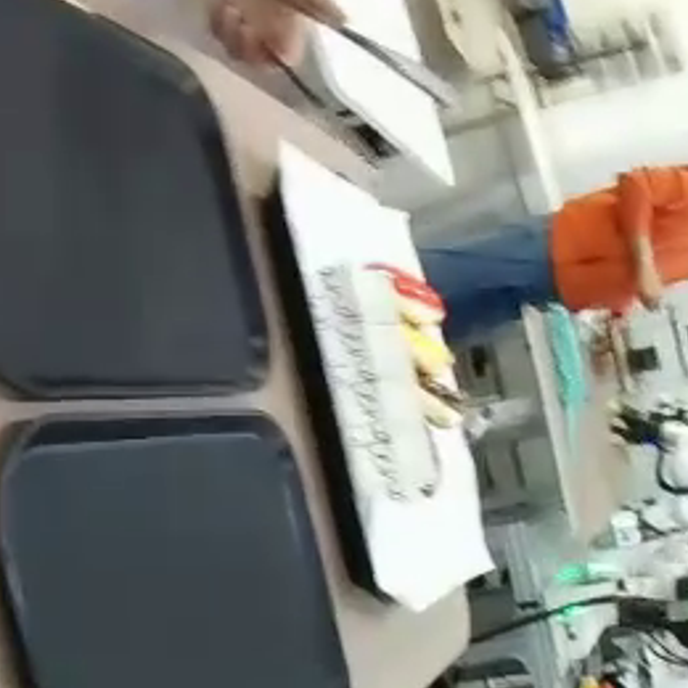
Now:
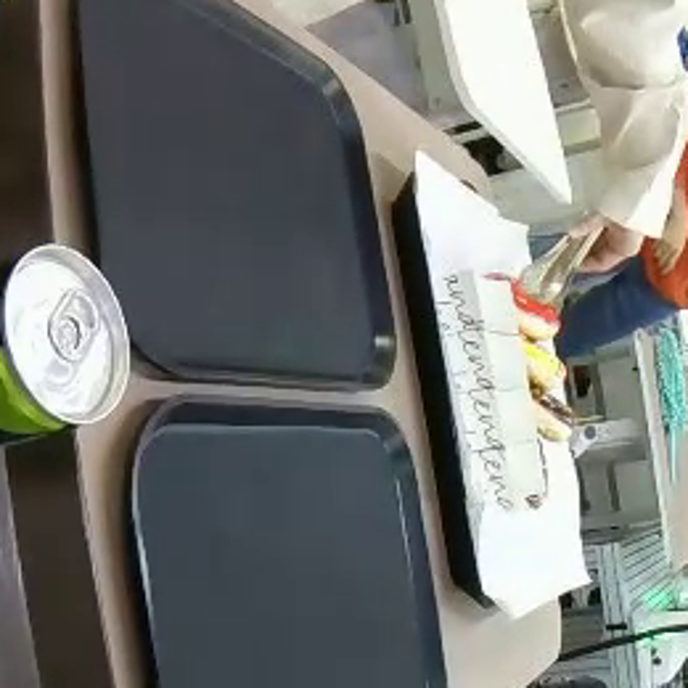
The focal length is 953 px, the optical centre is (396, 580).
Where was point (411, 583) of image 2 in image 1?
[305, 585]
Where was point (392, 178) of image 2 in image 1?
[261, 174]
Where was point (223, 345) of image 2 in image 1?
[88, 360]
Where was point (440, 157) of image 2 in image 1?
[310, 149]
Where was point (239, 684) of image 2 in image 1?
out of view
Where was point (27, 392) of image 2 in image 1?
out of view
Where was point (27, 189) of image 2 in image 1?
out of view
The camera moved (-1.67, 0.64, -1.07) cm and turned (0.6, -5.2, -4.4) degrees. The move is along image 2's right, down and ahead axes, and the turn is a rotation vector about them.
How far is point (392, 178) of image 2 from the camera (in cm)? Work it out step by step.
In image 1: (261, 174)
Lens distortion: too large to triangulate
Depth: about 78.7 cm
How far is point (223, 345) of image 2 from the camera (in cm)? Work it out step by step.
In image 1: (88, 360)
Lens distortion: too large to triangulate
Depth: about 52.9 cm
